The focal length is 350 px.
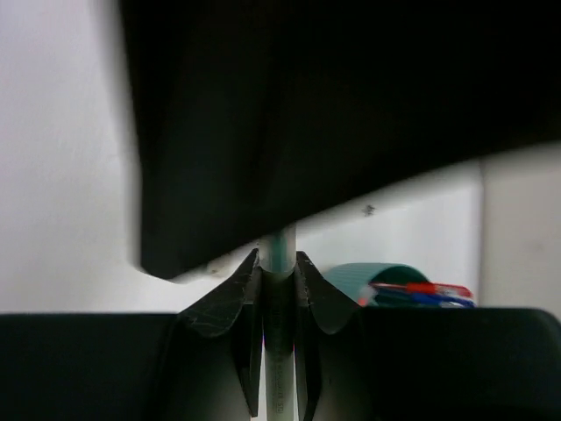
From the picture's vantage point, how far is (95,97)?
30.6 cm

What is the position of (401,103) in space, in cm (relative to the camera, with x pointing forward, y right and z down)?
(5.8, 2.1, -1.8)

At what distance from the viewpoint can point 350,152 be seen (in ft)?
0.207

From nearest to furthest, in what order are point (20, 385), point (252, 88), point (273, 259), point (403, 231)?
point (20, 385) < point (252, 88) < point (273, 259) < point (403, 231)

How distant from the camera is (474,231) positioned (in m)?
0.582

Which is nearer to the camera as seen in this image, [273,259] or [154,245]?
[154,245]

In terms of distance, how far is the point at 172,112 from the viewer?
0.207 feet

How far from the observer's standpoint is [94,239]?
0.968ft

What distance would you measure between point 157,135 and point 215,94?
0.014m

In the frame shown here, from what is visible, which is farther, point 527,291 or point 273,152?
point 527,291

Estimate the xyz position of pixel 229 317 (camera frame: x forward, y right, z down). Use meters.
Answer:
(0.077, -0.011, 0.024)

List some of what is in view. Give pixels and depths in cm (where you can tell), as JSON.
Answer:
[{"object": "organizer", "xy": [377, 274]}, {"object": "thin green pen", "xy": [280, 307], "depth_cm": 11.6}]

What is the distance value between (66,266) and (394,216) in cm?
39.8

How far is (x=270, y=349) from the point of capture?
119 mm

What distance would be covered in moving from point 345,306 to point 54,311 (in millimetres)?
281

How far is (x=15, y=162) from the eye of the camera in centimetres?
27.2

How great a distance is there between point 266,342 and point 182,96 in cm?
8.9

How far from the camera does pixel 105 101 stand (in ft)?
1.016
